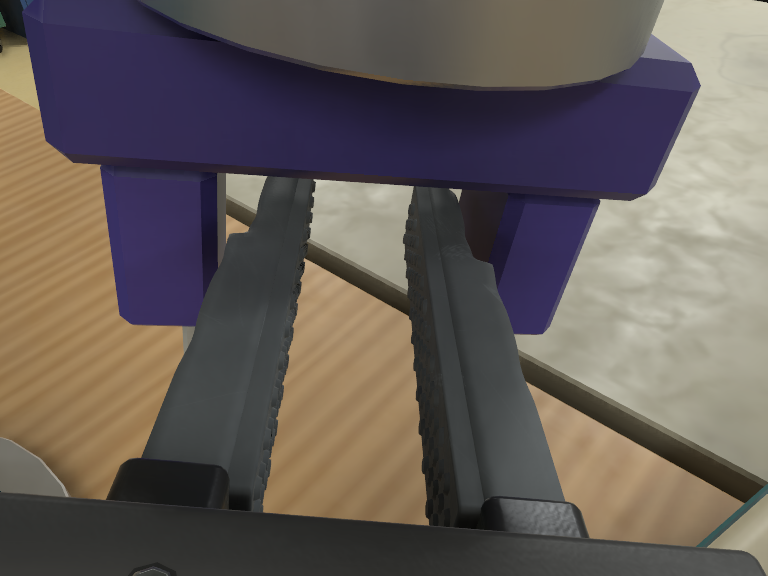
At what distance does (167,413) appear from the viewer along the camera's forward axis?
85 mm

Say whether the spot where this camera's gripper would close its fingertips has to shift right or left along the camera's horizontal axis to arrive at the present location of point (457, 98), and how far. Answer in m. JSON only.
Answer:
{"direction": "right", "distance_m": 0.019}

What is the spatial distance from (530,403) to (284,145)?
62mm

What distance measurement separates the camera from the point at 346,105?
0.374 ft

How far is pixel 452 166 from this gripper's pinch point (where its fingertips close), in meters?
0.047

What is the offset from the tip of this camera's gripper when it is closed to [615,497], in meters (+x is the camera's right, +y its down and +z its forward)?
(0.116, 0.121, 0.143)

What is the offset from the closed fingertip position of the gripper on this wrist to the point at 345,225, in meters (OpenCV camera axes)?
(-0.023, -0.026, 0.327)

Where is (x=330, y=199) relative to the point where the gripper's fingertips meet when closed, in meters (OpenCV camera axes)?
(-0.037, -0.050, 0.356)

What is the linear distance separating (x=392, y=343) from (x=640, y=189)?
27.1 centimetres

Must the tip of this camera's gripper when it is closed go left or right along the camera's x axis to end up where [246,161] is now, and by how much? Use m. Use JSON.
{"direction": "left", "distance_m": 0.019}

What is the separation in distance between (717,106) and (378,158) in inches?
23.77

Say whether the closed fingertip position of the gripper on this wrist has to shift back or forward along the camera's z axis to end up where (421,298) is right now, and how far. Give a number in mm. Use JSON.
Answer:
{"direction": "back", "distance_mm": 40}

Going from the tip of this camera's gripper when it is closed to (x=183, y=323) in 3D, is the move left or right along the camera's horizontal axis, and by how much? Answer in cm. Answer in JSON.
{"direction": "left", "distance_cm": 4.0}

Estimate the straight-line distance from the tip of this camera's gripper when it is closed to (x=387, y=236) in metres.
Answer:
0.314

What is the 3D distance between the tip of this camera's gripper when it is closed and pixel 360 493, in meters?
0.194

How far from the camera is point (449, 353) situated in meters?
0.105

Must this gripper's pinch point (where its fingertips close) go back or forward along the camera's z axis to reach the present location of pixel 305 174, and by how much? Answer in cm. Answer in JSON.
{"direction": "back", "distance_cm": 4.3}

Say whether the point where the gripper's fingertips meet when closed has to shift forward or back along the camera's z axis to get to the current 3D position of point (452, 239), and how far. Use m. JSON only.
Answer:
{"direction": "back", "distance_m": 0.028}

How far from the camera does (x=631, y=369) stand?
14.57 inches

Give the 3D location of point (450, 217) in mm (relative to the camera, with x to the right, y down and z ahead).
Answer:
(15, -16, 148)
